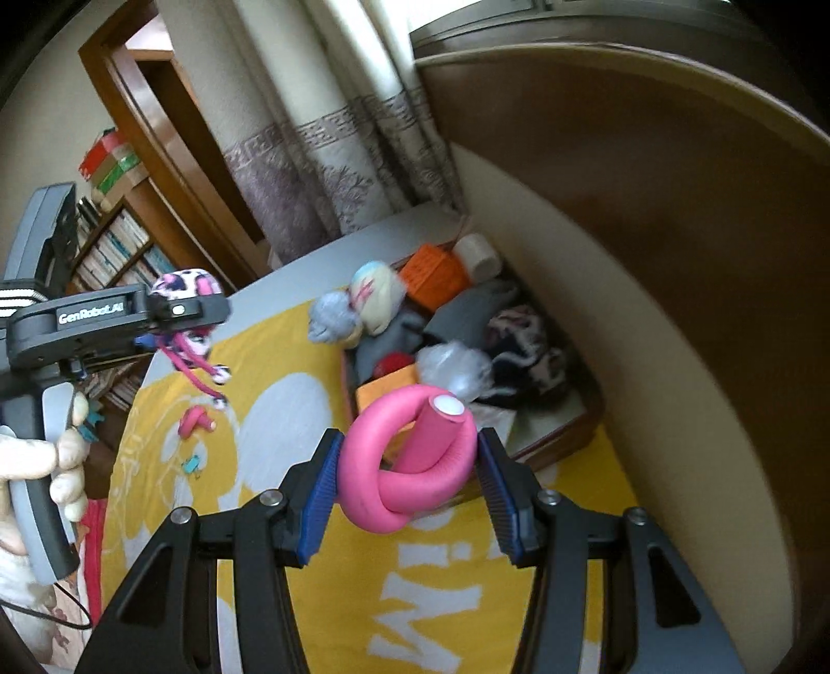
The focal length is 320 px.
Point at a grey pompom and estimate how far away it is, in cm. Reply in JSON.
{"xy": [330, 314], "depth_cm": 25.8}
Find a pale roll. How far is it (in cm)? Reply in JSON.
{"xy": [478, 257], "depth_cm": 28.7}
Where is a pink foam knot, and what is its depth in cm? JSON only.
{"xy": [410, 462], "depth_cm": 11.0}
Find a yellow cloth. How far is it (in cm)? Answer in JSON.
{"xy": [346, 588], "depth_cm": 20.3}
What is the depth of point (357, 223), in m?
0.561
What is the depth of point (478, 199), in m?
0.370
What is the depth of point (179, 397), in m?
0.450
